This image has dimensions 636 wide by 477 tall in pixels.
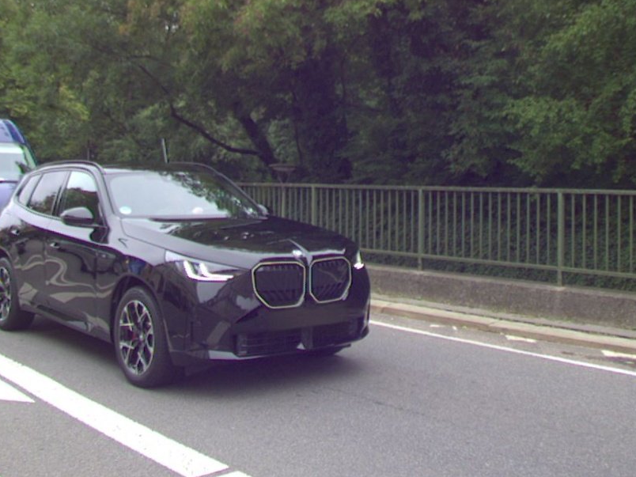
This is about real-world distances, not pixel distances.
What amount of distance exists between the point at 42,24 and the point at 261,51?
9.38 meters

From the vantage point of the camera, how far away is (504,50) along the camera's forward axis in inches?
569

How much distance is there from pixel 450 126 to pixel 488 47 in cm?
235

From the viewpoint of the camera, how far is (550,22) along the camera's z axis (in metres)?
14.7

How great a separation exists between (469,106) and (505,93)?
0.79m

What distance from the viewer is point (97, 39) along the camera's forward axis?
2009 cm

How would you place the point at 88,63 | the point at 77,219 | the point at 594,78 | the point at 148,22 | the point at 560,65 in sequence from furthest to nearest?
the point at 88,63 → the point at 148,22 → the point at 594,78 → the point at 560,65 → the point at 77,219

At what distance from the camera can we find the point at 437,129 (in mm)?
17918

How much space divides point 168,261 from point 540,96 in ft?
35.3

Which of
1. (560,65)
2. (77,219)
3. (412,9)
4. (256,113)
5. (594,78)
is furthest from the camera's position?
(256,113)

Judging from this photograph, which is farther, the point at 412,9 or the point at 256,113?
the point at 256,113

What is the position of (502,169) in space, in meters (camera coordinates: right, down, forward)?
(3.75, -1.36, 15.98)

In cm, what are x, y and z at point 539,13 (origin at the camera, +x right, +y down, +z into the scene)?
(408, -404, 1429)

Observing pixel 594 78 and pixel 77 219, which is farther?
pixel 594 78

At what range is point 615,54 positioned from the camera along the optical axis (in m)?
14.0

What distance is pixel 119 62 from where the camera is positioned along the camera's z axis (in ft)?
69.9

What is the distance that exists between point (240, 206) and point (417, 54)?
29.9 feet

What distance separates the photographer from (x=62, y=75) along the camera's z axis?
20.0m

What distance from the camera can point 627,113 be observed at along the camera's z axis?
509 inches

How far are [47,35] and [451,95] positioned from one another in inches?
423

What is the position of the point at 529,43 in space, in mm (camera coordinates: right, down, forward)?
(3949, -3519, 14510)

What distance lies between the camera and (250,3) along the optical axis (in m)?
12.7

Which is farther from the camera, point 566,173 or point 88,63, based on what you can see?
point 88,63
